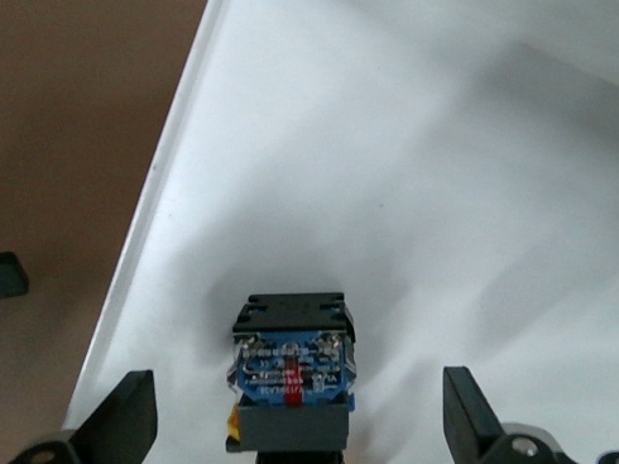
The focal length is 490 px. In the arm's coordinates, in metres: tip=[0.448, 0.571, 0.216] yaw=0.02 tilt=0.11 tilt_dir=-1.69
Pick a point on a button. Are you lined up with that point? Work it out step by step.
Button: at (292, 379)
Spot straight below the gripper: (299, 376)
Offset right in the image ≈ 0.000 m
Offset up in the image ≈ 0.015 m
Image right, in the arm's axes = (cos(yaw), sin(yaw)) = (cos(0.02), sin(0.02)) = (1.000, 0.020)
Image up, in the arm's axes = (-sin(yaw), cos(yaw)) = (-0.020, 1.000)
Move = offset right * image right + offset up * image up = 0.000 * (1.000, 0.020) + 0.015 * (-0.020, 1.000) = (0.000, 0.015) m
New position = tip + move = (0.448, 0.571) + (0.000, 0.015) = (0.448, 0.586) m
Distance to move = sqrt(0.000^2 + 0.015^2) = 0.015 m
Lined up (within 0.02 m)? 0.015 < 0.02, so yes
